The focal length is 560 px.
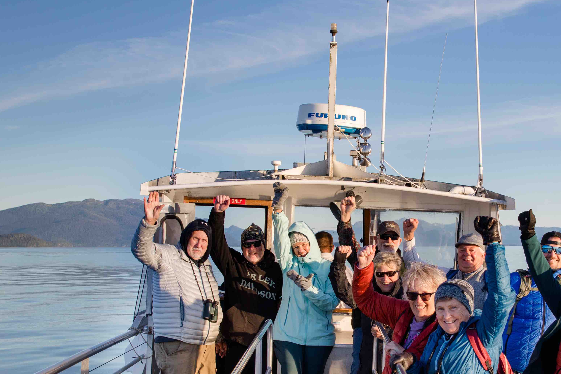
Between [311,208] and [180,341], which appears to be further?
[311,208]

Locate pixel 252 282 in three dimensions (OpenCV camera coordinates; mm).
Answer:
(-200, 736, 4359)

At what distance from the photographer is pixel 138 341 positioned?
19.4 feet

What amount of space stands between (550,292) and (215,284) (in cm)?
241

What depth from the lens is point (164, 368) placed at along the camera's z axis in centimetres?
403

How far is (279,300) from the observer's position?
443 cm

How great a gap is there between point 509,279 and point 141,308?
166 inches

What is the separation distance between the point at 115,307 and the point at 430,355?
26191mm

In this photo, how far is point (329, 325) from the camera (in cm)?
429

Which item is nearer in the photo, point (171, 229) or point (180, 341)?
point (180, 341)

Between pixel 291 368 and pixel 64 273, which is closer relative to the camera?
pixel 291 368

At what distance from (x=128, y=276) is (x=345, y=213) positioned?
45691mm

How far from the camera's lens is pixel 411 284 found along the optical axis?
285 cm

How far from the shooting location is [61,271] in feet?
188

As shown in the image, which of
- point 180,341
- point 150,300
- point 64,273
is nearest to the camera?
point 180,341

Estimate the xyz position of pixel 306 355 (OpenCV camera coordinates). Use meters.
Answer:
(0.21, 1.30, 4.29)

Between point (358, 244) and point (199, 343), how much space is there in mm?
1330

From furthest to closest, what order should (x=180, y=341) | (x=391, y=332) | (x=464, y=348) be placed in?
(x=180, y=341)
(x=391, y=332)
(x=464, y=348)

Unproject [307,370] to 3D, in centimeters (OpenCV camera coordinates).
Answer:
(21, 142, 431)

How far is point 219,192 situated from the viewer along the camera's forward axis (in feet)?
19.2

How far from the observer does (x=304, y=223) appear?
15.7 ft

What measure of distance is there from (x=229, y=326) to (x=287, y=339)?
451 millimetres

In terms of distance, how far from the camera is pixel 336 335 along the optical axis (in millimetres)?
5424
